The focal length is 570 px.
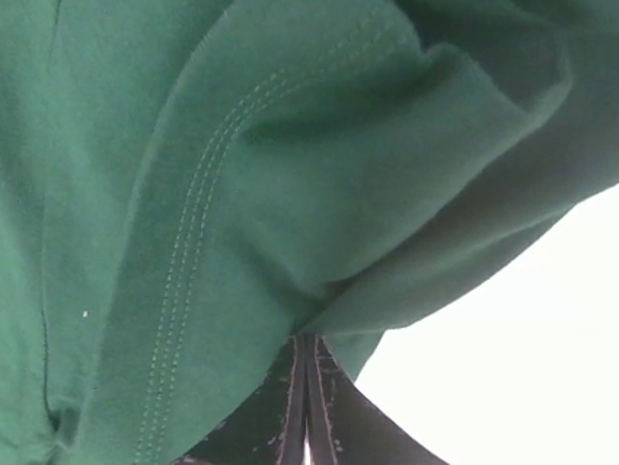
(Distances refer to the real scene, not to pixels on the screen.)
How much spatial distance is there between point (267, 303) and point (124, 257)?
0.04m

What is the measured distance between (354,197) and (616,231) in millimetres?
62

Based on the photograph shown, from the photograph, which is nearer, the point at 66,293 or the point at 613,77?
the point at 613,77

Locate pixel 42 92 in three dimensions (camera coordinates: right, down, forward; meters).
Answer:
(-0.078, -0.041, 0.162)

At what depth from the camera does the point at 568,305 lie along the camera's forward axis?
0.482ft

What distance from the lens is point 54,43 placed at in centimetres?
15.4

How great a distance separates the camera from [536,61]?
12.4 cm

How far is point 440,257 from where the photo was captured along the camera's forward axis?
0.14m

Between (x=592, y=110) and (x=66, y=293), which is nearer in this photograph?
(x=592, y=110)

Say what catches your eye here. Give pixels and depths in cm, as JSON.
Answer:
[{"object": "stitched hem", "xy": [200, 217], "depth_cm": 15.0}]

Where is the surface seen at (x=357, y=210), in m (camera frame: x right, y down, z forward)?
(0.011, -0.005, 0.140)

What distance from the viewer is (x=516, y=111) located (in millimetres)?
122

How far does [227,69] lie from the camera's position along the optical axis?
0.13 m

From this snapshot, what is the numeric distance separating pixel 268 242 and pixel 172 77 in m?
0.05

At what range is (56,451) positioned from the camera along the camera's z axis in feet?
0.71

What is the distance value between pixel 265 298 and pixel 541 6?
94mm

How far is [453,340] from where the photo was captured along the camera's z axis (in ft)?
0.52
